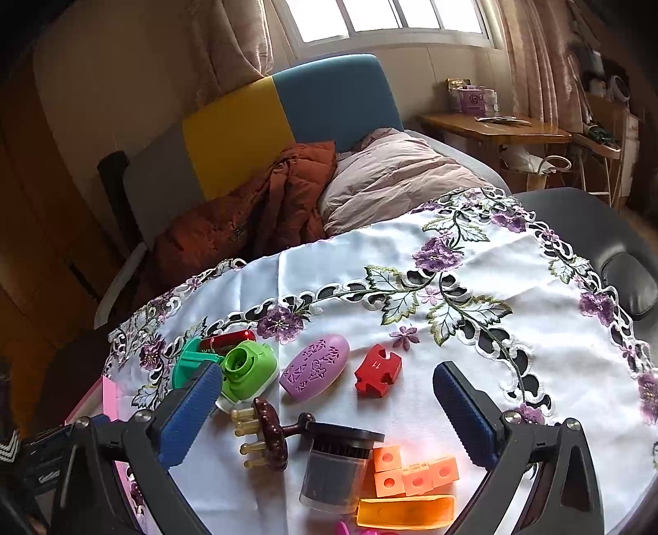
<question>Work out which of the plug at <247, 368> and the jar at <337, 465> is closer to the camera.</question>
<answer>jar</answer>
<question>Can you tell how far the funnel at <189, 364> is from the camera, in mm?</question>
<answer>239</answer>
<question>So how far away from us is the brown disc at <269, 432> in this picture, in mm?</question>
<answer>154</answer>
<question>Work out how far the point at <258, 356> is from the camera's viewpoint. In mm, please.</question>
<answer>230</answer>
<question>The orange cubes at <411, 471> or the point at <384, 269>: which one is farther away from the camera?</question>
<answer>point at <384, 269></answer>
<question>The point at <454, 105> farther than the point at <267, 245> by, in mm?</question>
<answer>259</answer>
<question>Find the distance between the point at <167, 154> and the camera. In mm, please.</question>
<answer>717</answer>
